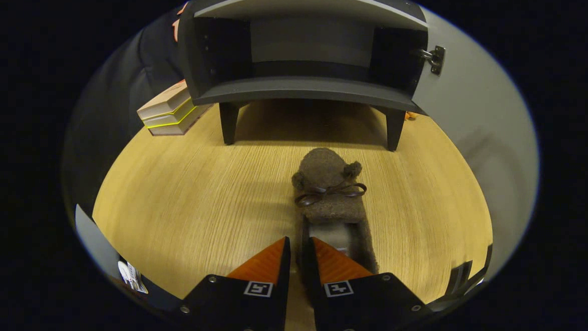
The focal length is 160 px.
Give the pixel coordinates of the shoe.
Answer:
(332,197)

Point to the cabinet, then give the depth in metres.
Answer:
(306,61), 0.325 metres

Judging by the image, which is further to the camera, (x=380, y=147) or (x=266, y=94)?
(x=380, y=147)

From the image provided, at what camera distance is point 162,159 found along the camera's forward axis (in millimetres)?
268

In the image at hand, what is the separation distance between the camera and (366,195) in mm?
189

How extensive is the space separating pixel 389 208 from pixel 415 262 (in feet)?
0.296

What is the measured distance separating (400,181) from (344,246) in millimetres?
136

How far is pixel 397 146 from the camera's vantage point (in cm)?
24.4

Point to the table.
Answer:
(186, 202)

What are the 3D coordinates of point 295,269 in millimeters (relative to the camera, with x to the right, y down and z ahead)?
(0, 120, 135)

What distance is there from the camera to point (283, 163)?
0.758ft

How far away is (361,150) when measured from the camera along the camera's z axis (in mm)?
241

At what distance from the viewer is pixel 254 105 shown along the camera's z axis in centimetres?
35.4

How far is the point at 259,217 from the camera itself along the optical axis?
0.178 metres

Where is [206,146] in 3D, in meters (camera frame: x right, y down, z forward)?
(-0.163, -0.043, 0.274)

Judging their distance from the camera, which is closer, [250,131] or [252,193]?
[252,193]

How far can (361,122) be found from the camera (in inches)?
11.43

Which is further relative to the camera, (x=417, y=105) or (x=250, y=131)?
(x=250, y=131)

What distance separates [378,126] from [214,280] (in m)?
0.345

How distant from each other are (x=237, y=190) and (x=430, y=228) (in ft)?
0.878
